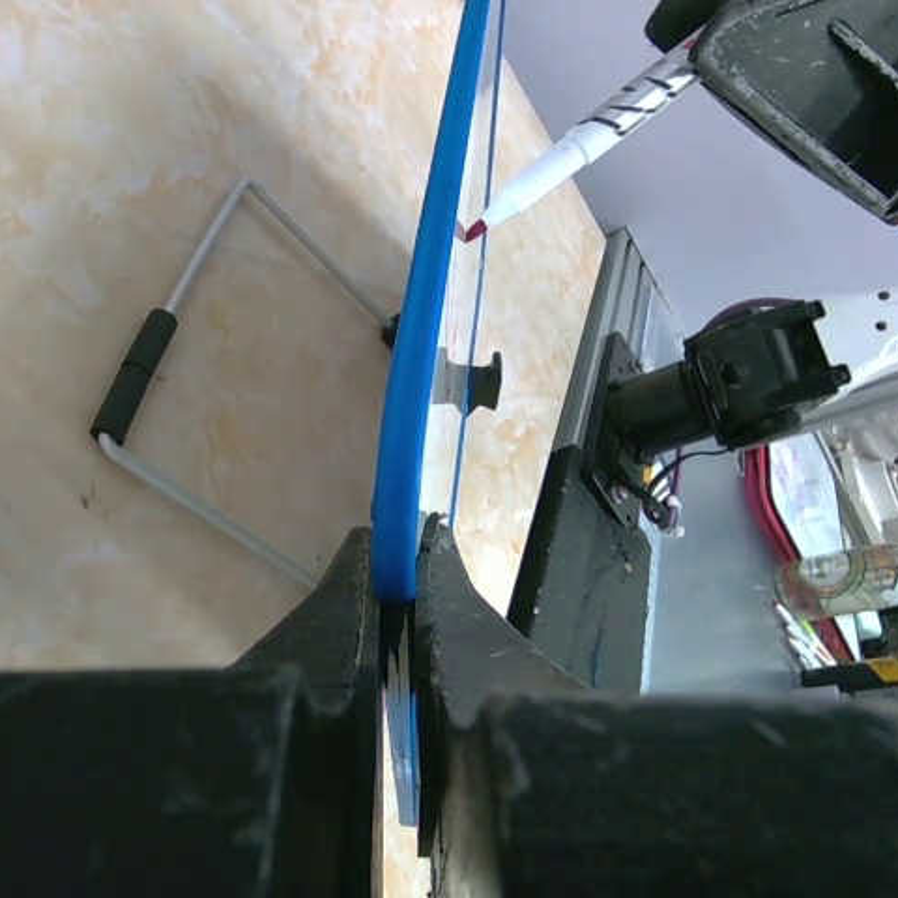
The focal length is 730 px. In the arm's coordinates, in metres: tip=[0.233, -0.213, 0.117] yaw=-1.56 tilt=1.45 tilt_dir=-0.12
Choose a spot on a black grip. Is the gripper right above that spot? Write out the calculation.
Black grip: at (116, 412)
Where the gripper would land: (126, 639)
Error right in the image ~ -0.020 m
Error up in the image ~ 0.068 m
Image right, in the arm's axes = (cos(yaw), sin(yaw)) = (cos(-1.56), sin(-1.56)) = (0.011, -1.000)
Image up, in the arm's axes = (-sin(yaw), cos(yaw)) = (1.000, 0.011)
Move = error right * image right + error up * image up = -0.020 * (0.011, -1.000) + 0.068 * (1.000, 0.011) = (0.068, 0.021) m
New position = tip + move = (0.233, -0.213) + (0.068, 0.021) = (0.301, -0.192) m
Distance to move = sqrt(0.068**2 + 0.021**2) = 0.071 m
Lined up (within 0.02 m)? 0.071 >= 0.02, so no
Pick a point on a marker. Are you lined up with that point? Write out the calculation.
Marker: at (623, 113)
Where the gripper would land: (126, 639)
Error right in the image ~ 0.018 m
Error up in the image ~ 0.102 m
Image right, in the arm's axes = (cos(yaw), sin(yaw)) = (cos(-1.56), sin(-1.56)) = (0.011, -1.000)
Image up, in the arm's axes = (-sin(yaw), cos(yaw)) = (1.000, 0.011)
Move = error right * image right + error up * image up = 0.018 * (0.011, -1.000) + 0.102 * (1.000, 0.011) = (0.102, -0.017) m
New position = tip + move = (0.233, -0.213) + (0.102, -0.017) = (0.335, -0.230) m
Distance to move = sqrt(0.102**2 + (-0.017)**2) = 0.103 m
Lined up (within 0.02 m)? 0.103 >= 0.02, so no
